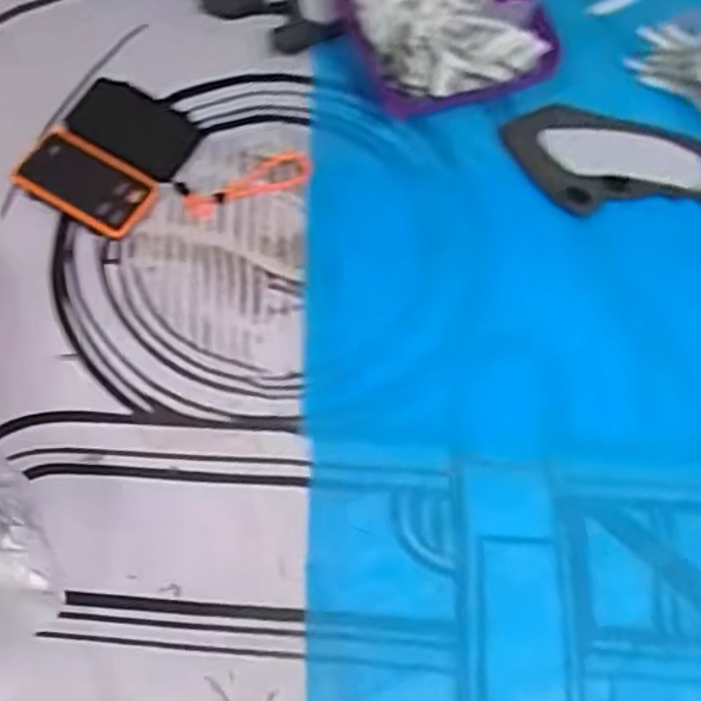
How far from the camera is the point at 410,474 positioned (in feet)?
2.130

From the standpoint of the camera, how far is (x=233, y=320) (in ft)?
2.288

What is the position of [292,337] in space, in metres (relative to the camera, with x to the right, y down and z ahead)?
(-0.052, -0.008, 0.702)

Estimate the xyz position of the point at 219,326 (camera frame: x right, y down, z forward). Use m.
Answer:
(-0.115, -0.019, 0.694)

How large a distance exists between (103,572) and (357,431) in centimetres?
23.6

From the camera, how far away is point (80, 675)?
53.3 cm

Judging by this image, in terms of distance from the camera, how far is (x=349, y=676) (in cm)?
55.9

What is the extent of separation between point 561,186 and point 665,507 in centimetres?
32.4

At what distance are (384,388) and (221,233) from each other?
0.214m

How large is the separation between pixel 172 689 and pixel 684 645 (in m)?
0.390

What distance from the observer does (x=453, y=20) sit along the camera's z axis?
2.929 feet

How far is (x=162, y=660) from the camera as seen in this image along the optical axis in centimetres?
54.8

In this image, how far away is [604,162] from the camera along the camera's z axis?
84.8 cm

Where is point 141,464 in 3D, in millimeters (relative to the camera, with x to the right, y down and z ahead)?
(-171, 92, 625)

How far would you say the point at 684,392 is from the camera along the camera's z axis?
72.9 centimetres

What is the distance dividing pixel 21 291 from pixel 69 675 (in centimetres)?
35.0

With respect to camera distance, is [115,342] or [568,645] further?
[115,342]

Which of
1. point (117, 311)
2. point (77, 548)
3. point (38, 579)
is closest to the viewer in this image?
point (38, 579)

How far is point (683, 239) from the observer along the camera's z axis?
0.811 metres

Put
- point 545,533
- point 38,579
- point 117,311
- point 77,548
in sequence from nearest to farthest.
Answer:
point 38,579 < point 77,548 < point 545,533 < point 117,311

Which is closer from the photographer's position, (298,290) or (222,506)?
(222,506)

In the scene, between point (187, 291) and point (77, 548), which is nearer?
point (77, 548)

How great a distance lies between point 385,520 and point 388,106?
0.427 metres
